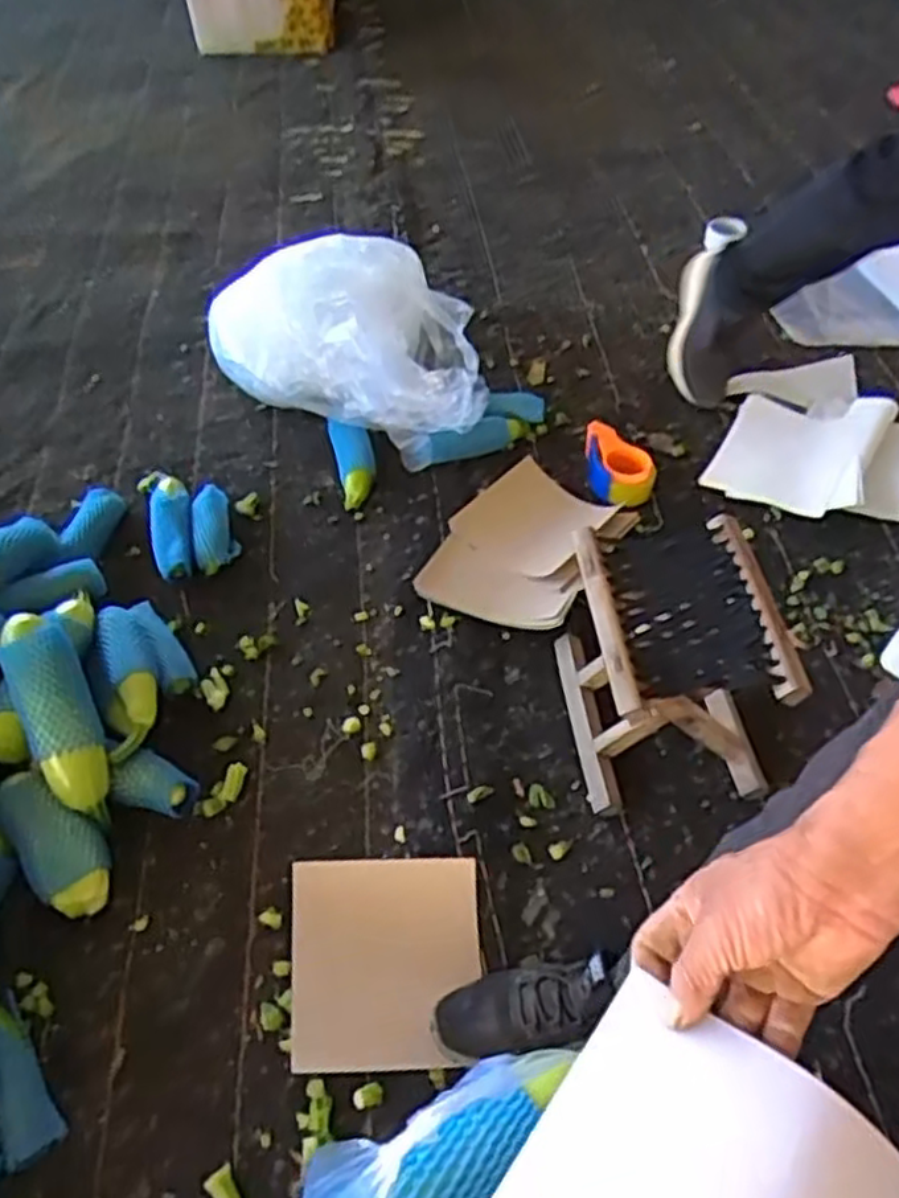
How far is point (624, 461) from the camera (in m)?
1.450
